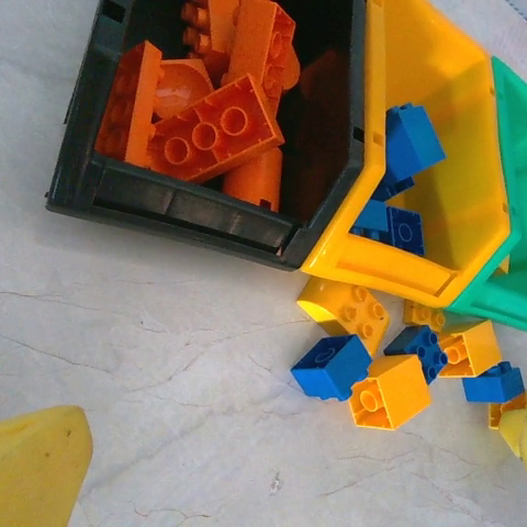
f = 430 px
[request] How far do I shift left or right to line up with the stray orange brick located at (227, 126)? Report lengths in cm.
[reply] 3 cm to the left
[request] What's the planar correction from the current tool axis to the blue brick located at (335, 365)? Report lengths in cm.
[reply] 2 cm to the right and 7 cm down
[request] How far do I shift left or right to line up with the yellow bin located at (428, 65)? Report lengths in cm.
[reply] 9 cm to the right
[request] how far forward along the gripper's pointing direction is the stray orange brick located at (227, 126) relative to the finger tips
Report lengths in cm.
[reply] 14 cm
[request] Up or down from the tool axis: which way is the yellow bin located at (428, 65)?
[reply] Up
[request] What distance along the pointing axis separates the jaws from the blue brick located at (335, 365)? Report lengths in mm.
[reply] 113 mm
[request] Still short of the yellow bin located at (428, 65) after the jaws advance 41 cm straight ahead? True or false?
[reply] False
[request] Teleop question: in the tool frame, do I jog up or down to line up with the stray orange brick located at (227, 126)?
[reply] Up
